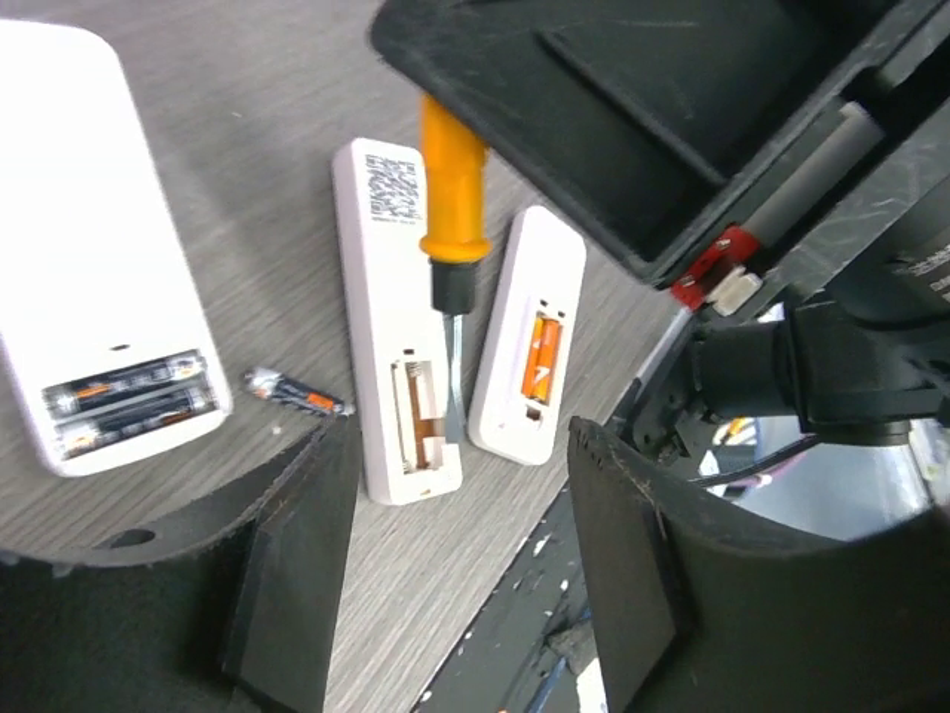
**How far to go forward till I'm level with the battery at (x=104, y=389)? (in mm) Just the number.**
23

**Determine the left-right offset of the QR label from the fingertips. (in mm)**
left by 30

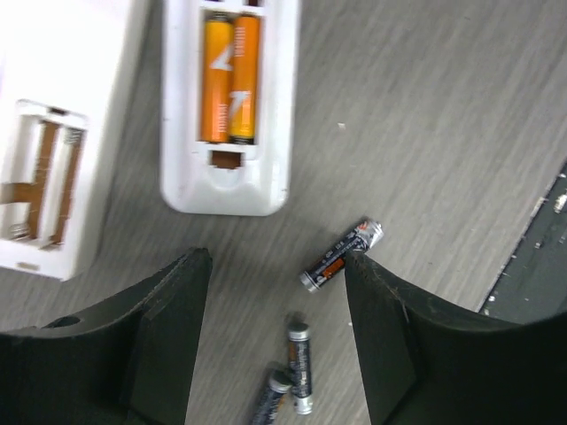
**How far to go forward till I'm level with the dark battery at (x=367, y=234)? (in mm) Just the number.**
13

**Determine the left-right offset of the dark battery at (x=367, y=234) from the fingertips. (in mm)**
right by 41

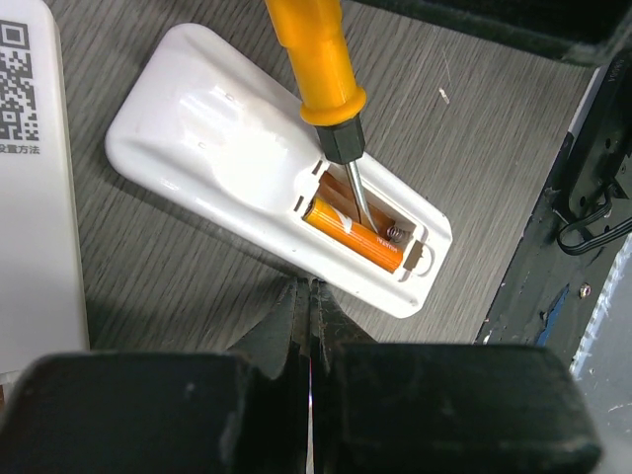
**How far to go forward till I'm level with the orange battery at (x=328, y=219)? (in mm) Just the number.**
7

**Determine the left-right offset of the orange battery at (x=328, y=219) from the fingertips. (in mm)**
right by 7

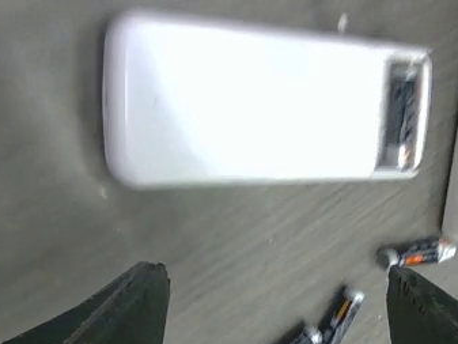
**How far to go forward till I'm level with the dark battery at (x=345, y=307)? (in mm) Just the number.**
36

**Determine the left-right offset of the dark battery at (x=345, y=307) from the fingertips. (in mm)**
right by 29

